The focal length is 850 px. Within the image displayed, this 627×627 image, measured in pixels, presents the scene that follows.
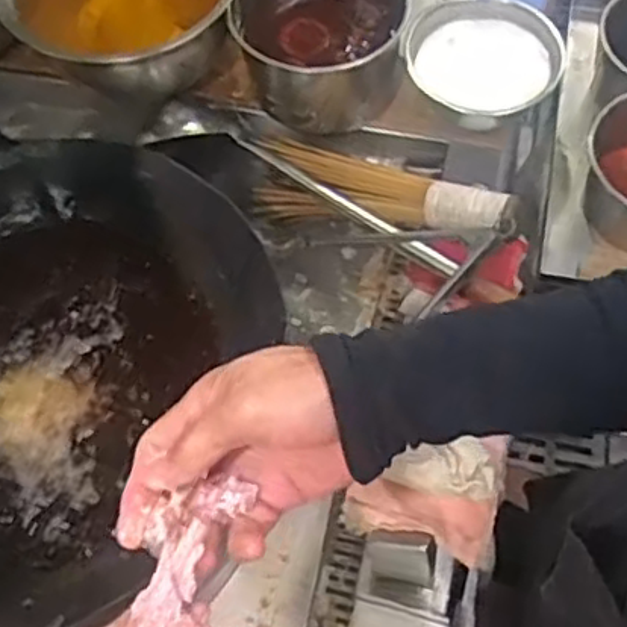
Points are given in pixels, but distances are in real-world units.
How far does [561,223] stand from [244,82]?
1.314 ft

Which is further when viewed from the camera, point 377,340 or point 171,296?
point 171,296

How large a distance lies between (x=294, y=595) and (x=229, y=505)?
1.279 feet

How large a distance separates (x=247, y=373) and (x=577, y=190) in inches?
24.36

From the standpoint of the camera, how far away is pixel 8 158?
0.839 m

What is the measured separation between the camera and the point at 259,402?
429 millimetres

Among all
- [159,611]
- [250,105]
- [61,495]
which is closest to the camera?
[159,611]

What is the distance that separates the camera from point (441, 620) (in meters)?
0.712

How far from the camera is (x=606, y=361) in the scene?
444 mm

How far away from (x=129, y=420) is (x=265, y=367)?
0.370 metres

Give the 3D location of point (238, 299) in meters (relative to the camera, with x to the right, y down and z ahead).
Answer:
(-0.068, -0.015, 0.788)

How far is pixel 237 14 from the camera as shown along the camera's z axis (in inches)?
34.11

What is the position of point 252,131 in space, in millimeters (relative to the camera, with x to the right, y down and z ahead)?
(-69, -206, 942)

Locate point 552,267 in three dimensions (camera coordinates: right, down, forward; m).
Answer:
(0.248, -0.048, 0.867)

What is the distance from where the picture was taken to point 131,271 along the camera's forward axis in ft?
2.725

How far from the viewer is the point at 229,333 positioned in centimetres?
78.9

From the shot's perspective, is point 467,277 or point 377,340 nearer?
point 377,340

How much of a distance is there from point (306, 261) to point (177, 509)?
0.506 m

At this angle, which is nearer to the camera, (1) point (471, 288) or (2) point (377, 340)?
(2) point (377, 340)

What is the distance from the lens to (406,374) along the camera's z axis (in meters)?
0.456

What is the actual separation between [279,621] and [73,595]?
19.2cm

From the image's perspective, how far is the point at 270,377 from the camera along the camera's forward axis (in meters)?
0.435

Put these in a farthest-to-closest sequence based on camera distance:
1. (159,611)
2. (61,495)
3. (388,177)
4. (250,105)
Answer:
(250,105) → (388,177) → (61,495) → (159,611)
